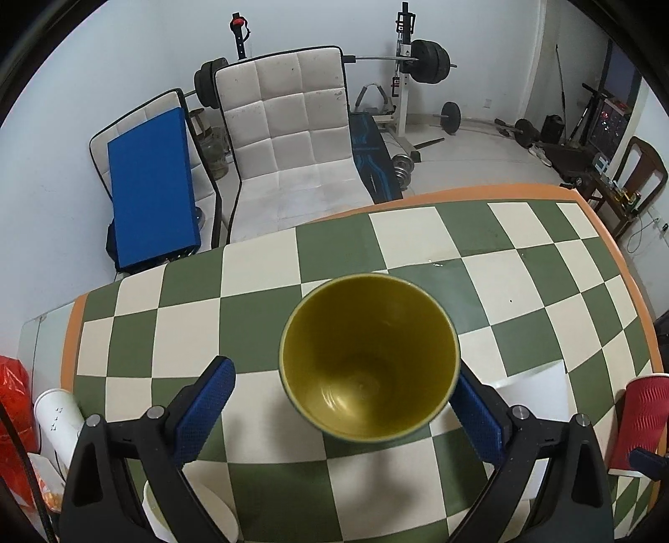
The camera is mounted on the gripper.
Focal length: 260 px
Locate the checkered table and estimate the distance from the camera (centimetres). Write "unknown" for anything that's not in the picture. x=259, y=288, 22.9cm
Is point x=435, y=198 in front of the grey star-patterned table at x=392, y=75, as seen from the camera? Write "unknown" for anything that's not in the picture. unknown
Of point x=537, y=359 and point x=394, y=173, which sits deeper in the scene? point x=394, y=173
